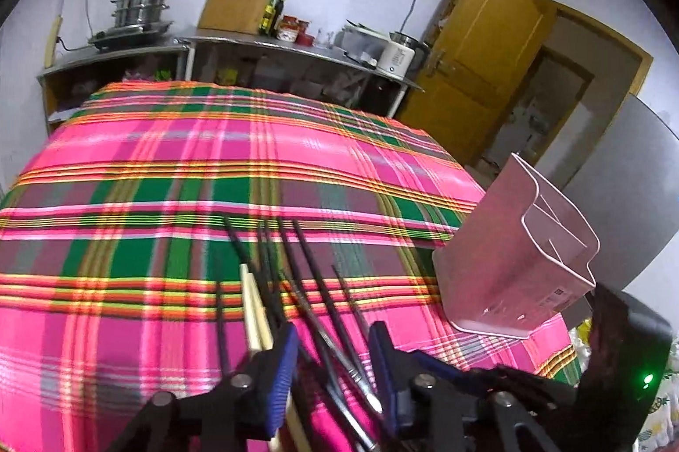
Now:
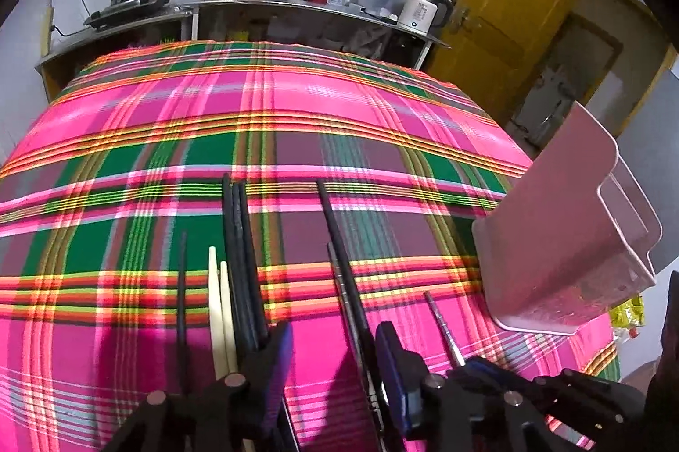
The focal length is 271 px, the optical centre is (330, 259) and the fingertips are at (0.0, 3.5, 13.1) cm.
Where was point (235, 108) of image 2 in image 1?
[246, 156]
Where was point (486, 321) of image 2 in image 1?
[443, 324]
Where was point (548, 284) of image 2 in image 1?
[488, 290]
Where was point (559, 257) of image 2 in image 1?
[494, 269]
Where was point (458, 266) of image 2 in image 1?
[420, 284]
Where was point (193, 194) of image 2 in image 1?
[222, 224]
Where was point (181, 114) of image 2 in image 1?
[201, 156]
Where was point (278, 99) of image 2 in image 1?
[280, 151]
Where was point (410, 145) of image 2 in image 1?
[384, 191]
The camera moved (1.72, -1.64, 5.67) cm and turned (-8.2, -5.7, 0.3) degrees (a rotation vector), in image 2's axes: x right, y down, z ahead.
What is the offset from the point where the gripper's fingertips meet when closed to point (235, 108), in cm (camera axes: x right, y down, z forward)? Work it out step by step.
In image 1: (246, 156)
Lens distortion: too large to triangulate
Depth by eye ≈ 19.5 cm
Right of the camera ≈ -8.2 cm
Down from the camera ≈ -13.0 cm
From the fingertips = (right, down, depth) - fingertips = (-8.2, -13.0, 19.5) - (0.0, 3.5, 13.1) = (-8.2, -16.5, 6.4) cm
Would the fingertips close on that exact spot? no
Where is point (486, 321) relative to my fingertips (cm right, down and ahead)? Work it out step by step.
In image 1: (443, 324)
Lens distortion: significant, but it mostly cancels in the depth
Corrected for the turn = (443, 324) rotated by (8.2, 5.7, -0.3) degrees = (473, 285)
Shift in y = 285 - 321 = -36 px
Pixels from centre = 285 - 259 = 26 px
Depth = (focal length · move down - pixels from centre · move ahead) / shift = (271 · (-1.64) - 26 · 5.67) / (-36) = (-444.44 - 147.42) / (-36) = -591.86 / (-36) = 16.4 cm
Right of the camera ≈ 10.9 cm
Down from the camera ≈ 4.3 cm
From the fingertips = (right, down, depth) - fingertips = (10.9, 4.3, 16.4) - (0.0, 3.5, 13.1) = (10.9, 0.8, 3.3) cm
Would the fingertips close on that exact spot? no
